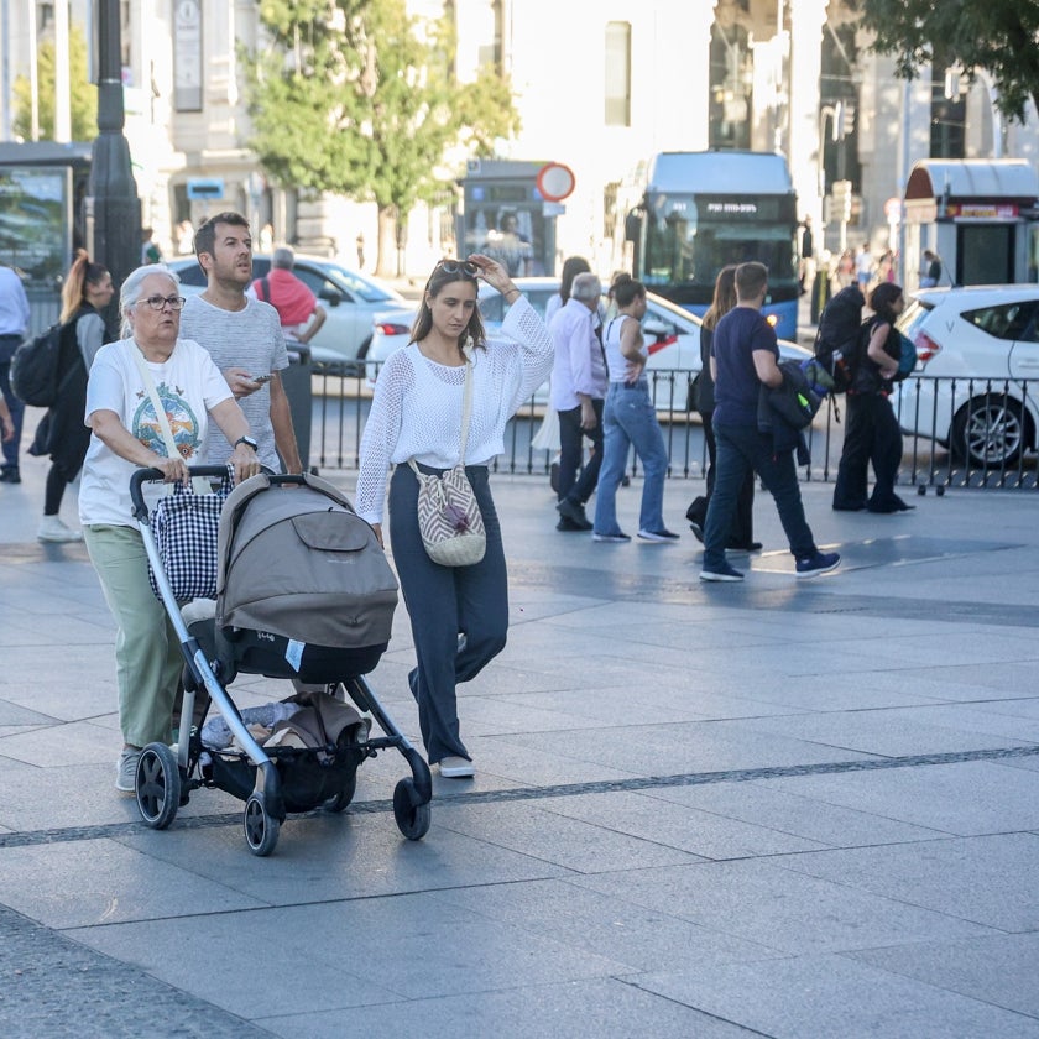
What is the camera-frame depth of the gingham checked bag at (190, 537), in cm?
658.6
